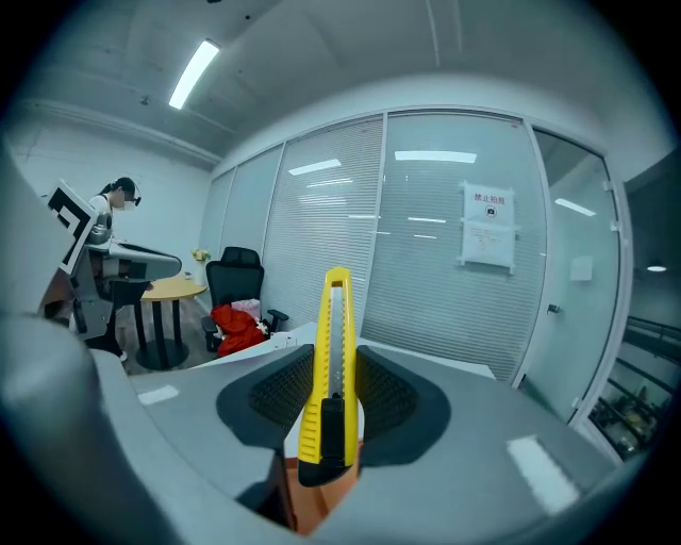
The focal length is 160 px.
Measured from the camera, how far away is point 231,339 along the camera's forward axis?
0.892 meters

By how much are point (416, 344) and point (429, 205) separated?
820 millimetres

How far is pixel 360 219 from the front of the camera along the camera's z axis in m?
1.035

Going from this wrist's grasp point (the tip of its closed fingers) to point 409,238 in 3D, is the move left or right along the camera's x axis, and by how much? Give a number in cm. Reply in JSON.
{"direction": "right", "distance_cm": 41.8}

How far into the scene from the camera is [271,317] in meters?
1.400

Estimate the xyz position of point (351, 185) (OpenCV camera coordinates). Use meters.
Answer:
(0.090, -0.599, 1.067)

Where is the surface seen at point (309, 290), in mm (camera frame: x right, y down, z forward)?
(-228, 152, 1215)

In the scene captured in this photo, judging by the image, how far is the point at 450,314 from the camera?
77.9cm

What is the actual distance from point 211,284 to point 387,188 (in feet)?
4.789

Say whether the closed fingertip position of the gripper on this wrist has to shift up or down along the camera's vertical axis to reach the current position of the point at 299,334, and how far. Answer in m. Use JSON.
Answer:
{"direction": "down", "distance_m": 0.268}

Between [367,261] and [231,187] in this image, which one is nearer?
[367,261]

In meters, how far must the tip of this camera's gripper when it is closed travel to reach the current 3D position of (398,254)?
0.904

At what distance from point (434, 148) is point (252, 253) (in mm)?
1572

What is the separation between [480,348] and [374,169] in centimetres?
129.9

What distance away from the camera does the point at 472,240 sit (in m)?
0.724

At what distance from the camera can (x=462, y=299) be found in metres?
0.752

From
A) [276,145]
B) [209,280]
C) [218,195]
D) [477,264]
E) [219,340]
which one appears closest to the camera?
[477,264]

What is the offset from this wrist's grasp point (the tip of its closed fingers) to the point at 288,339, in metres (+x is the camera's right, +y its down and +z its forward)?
(-0.151, 0.164, 0.368)

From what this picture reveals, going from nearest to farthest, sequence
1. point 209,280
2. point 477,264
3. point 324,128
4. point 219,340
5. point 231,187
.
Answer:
point 477,264 → point 219,340 → point 209,280 → point 324,128 → point 231,187

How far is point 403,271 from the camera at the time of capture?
0.907 metres

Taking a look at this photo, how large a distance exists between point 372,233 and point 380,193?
27.3cm

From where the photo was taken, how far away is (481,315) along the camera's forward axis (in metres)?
0.698

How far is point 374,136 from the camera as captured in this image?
985mm

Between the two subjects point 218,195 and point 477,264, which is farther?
point 218,195

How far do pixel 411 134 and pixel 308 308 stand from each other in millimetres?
1473

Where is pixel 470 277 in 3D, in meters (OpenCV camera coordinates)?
(0.716, 0.039, 0.733)

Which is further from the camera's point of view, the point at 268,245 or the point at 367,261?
the point at 268,245
